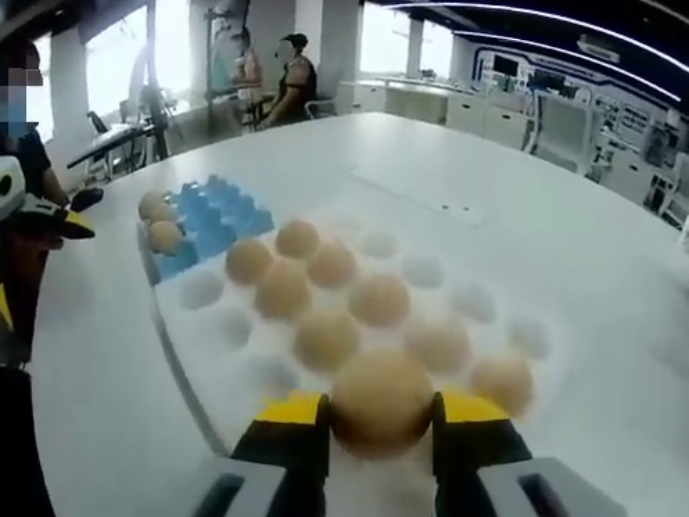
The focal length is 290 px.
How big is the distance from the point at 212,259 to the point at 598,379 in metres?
0.372

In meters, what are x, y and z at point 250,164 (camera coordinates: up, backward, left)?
(0.198, -0.578, 0.204)

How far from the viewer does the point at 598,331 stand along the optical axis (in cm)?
20.8

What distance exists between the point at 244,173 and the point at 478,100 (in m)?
2.495

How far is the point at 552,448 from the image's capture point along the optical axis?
0.132 m

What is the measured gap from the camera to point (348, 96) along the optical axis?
10.792ft

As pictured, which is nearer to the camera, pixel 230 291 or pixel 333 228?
pixel 230 291

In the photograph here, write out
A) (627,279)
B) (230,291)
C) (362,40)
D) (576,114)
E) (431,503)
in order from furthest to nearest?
(362,40) > (576,114) > (627,279) > (230,291) > (431,503)

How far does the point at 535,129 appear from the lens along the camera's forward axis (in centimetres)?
149.9

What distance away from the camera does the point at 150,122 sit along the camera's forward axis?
0.736m

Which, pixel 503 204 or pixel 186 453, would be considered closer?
pixel 186 453

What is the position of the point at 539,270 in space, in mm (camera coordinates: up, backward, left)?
(-15, -291, -230)

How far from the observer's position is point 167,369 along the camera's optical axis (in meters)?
0.198

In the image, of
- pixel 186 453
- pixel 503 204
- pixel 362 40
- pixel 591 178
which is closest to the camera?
pixel 186 453

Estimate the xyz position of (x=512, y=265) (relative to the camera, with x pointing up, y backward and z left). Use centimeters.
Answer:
(-0.8, -30.0, -19.4)

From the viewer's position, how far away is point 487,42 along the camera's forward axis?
4.980 m

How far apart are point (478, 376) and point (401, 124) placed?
0.956 meters

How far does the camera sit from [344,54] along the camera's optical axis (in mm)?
3789

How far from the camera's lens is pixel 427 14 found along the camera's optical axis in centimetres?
470.0

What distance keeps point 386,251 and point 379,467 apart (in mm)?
191

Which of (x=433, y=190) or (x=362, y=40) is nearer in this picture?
(x=433, y=190)

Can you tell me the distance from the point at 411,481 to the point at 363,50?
19.595ft

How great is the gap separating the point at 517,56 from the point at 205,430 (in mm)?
7656
